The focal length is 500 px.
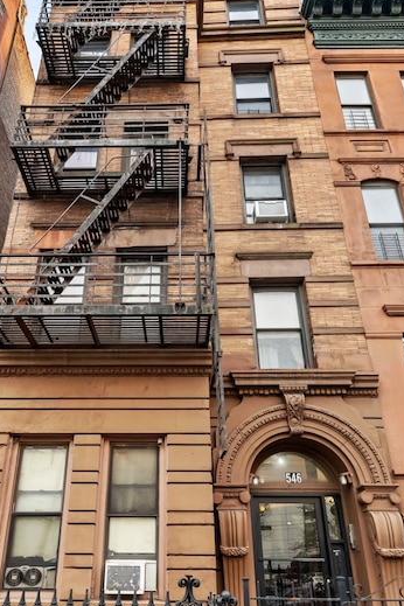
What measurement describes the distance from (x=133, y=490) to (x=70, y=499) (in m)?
1.02

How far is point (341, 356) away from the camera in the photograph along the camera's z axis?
10.5m

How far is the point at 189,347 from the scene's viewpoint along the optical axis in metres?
8.92

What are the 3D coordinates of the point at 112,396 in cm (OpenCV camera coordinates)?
(-155, 164, 846)

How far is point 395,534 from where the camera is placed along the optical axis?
8.58m

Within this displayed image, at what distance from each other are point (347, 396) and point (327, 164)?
20.7 feet

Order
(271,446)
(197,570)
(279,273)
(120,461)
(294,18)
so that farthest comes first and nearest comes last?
(294,18), (279,273), (271,446), (120,461), (197,570)

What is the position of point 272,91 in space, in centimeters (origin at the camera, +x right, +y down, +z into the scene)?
(193, -583, 1552)

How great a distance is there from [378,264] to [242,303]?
11.1 ft

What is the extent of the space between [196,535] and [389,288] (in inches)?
287

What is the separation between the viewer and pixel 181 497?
24.6 ft

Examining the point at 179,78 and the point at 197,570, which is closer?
the point at 197,570

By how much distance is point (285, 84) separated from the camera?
50.4 ft

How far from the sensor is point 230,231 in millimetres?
12174

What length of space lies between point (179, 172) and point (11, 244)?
3841mm

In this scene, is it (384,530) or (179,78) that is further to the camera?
(179,78)

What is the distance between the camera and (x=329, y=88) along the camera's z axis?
51.1 ft

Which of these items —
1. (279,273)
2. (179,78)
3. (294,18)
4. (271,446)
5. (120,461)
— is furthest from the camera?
(294,18)

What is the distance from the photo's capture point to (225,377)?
1011 centimetres

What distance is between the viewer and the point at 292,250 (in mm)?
11913

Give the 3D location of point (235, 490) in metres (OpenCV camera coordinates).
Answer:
(0.61, 3.47, 8.90)

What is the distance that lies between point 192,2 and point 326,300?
10.7 m

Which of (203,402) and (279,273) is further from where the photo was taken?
(279,273)
